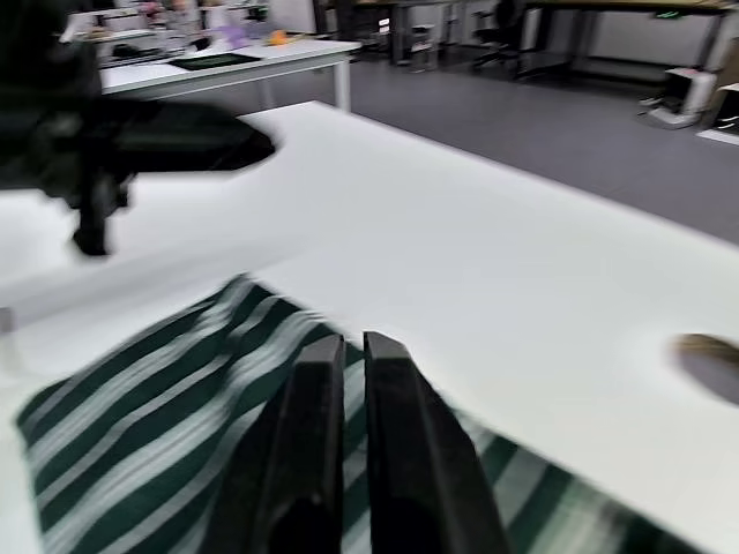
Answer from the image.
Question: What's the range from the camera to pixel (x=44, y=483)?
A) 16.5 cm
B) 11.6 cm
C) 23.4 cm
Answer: A

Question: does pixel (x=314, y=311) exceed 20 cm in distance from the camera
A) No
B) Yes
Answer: B

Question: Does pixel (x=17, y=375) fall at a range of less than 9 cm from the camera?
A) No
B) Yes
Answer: A

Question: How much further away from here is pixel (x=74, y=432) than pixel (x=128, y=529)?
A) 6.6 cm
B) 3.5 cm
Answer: B

